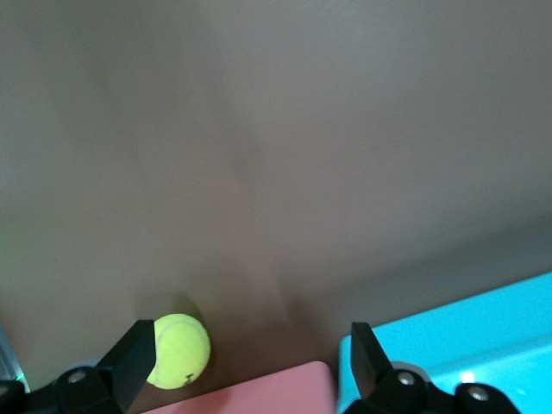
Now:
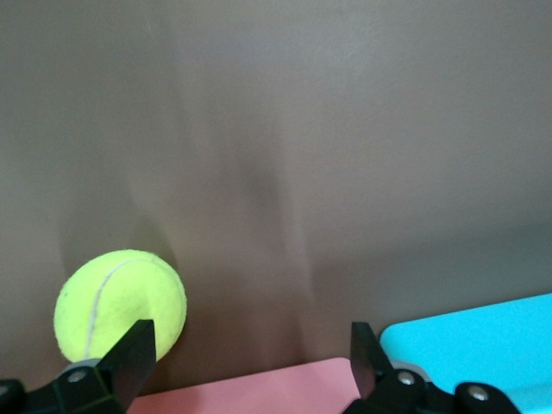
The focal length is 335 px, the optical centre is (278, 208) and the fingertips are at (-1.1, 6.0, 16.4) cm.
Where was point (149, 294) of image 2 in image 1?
[183, 343]
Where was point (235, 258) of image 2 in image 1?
[235, 306]
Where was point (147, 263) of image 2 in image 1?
[180, 323]
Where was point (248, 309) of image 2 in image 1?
[250, 336]
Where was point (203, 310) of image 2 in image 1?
[221, 342]
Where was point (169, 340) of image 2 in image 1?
[200, 366]
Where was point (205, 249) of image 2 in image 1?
[216, 304]
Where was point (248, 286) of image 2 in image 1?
[248, 322]
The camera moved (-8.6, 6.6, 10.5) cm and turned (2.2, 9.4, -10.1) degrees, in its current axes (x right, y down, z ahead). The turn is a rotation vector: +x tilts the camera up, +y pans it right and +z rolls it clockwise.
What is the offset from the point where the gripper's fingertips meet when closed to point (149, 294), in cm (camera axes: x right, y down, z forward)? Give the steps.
In image 1: (183, 343)
Lens distortion: small
Without the rotation = (183, 343) rotated by (-2.2, -9.4, 10.1) degrees = (92, 343)
Shift in x = 92 − 149 = -57 px
Pixels from centre = 92 − 278 = -186 px
Depth = (focal length × move right − pixels from centre × move ahead) / shift = (335 × (-8.6) − (-186) × 10.5) / (-57) = (-2881 − (-1953)) / (-57) = -928 / (-57) = 16.3 cm
Right of the camera = (x − centre x) × depth / focal length = (149 − 278) × 16.3 / 335 = -6.3 cm
Down from the camera = (y − centre y) × depth / focal length = (294 − 208) × 16.3 / 335 = 4.2 cm
From the fingertips = (right, down, depth) − fingertips = (-6.3, 4.2, 16.3) − (-1.1, 6.0, 16.4) = (-5.2, -1.8, -0.1) cm
Is that point where the fingertips would close? no
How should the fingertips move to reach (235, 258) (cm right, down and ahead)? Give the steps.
In image 1: (235, 306)
Lens distortion: small
Without the rotation = (235, 306) rotated by (-2.2, -9.4, 10.1) degrees = (158, 310)
Shift in x = 158 − 235 = -77 px
Pixels from centre = 158 − 278 = -120 px
Depth = (focal length × move right − pixels from centre × move ahead) / shift = (335 × (-8.6) − (-120) × 10.5) / (-77) = (-2881 − (-1260)) / (-77) = -1621 / (-77) = 21.1 cm
Right of the camera = (x − centre x) × depth / focal length = (235 − 278) × 21.1 / 335 = -2.7 cm
Down from the camera = (y − centre y) × depth / focal length = (258 − 208) × 21.1 / 335 = 3.1 cm
From the fingertips = (right, down, depth) − fingertips = (-2.7, 3.1, 21.1) − (-1.1, 6.0, 16.4) = (-1.6, -2.9, 4.7) cm
Is that point where the fingertips would close? no
